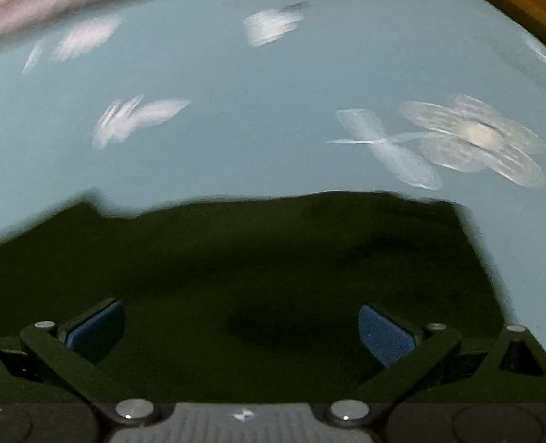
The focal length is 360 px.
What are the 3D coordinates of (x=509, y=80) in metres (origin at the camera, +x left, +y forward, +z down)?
(-0.347, 0.419, -0.201)

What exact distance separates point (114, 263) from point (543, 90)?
0.591m

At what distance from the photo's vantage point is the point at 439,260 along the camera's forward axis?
21.1cm

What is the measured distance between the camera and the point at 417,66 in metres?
0.437

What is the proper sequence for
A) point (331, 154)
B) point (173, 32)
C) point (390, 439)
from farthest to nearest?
point (173, 32) > point (331, 154) > point (390, 439)

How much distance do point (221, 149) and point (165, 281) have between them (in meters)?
0.156

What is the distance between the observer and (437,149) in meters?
0.337

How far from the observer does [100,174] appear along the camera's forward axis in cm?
34.4

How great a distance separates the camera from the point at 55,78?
0.506 meters

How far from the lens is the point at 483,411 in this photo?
0.167ft

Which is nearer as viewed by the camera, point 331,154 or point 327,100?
point 331,154

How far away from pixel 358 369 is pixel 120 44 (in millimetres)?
624

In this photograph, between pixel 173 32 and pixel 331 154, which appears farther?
pixel 173 32

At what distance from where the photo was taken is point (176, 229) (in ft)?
0.867

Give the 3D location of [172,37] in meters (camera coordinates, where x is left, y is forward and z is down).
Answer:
(0.164, 0.539, -0.309)

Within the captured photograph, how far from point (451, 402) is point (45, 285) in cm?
29.7

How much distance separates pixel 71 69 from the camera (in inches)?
20.44

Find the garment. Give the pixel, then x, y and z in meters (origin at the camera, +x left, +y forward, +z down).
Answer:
[256, 265], at (0.010, 0.237, 0.029)
